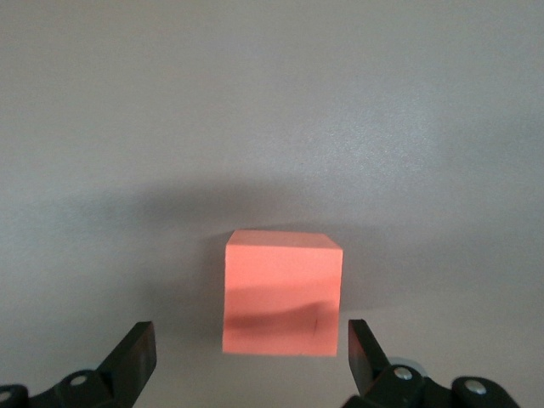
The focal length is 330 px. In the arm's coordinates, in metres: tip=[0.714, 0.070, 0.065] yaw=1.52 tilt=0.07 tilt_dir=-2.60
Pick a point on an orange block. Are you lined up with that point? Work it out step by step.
Orange block: at (283, 293)
Going straight down, the gripper lands at: (254, 314)
Gap right in the image ~ 0.015 m
Gap up in the image ~ 0.012 m
Image right, in the arm's axes = (cos(yaw), sin(yaw)) = (cos(1.52), sin(1.52)) = (0.051, 0.999)
Image up, in the arm's axes = (-sin(yaw), cos(yaw)) = (-0.999, 0.051)
Move = gap right * image right + gap up * image up = 0.015 * (0.051, 0.999) + 0.012 * (-0.999, 0.051) = (-0.011, 0.016) m
New position = tip + move = (0.714, 0.070) + (-0.011, 0.016) = (0.703, 0.086) m
Length of the move = sqrt((-0.011)**2 + 0.016**2) = 0.019 m
Lined up (within 0.02 m)? 0.019 < 0.02, so yes
